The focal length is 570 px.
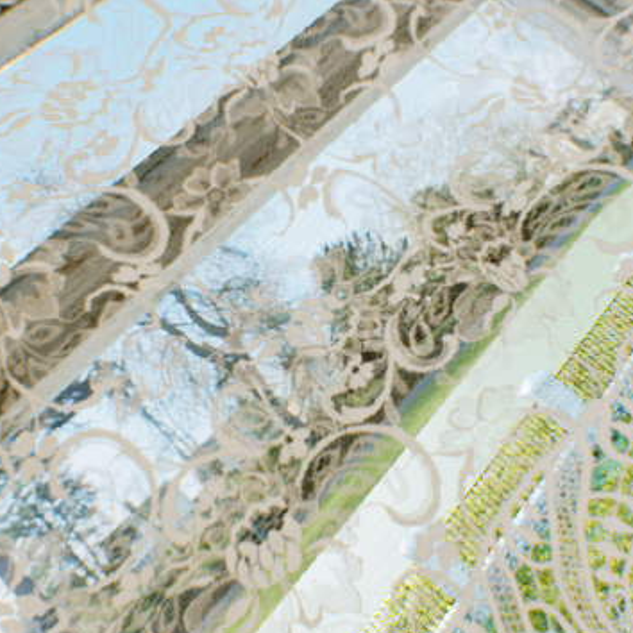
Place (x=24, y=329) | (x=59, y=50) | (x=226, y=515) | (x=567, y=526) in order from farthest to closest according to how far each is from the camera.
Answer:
(x=226, y=515) > (x=59, y=50) > (x=567, y=526) > (x=24, y=329)

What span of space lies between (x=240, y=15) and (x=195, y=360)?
38.4 meters

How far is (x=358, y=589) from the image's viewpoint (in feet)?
87.4

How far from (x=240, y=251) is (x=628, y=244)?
44.7m

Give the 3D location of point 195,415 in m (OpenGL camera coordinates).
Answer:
(-14.52, -11.89, -68.83)

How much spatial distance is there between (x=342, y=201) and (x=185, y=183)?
221 feet

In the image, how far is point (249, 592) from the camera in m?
66.5

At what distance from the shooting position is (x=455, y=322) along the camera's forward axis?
222 ft

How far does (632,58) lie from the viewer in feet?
3.49

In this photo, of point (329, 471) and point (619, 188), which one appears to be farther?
point (329, 471)

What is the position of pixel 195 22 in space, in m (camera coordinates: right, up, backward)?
(-12.61, 30.73, -59.51)

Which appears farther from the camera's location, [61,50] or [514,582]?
[61,50]

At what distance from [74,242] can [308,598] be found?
3986cm

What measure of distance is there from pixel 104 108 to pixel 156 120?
540cm

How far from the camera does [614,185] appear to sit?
2367 inches

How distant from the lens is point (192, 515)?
221ft

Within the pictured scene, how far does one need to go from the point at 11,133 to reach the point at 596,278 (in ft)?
186

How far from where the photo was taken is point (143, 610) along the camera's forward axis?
63.8 meters

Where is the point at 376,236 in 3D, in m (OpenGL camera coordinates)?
(7.08, 9.47, -67.75)

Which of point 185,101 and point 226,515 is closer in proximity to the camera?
point 185,101

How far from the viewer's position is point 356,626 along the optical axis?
73.1 feet

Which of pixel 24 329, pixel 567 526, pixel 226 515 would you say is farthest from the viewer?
pixel 226 515

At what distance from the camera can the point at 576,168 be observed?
60.8 m
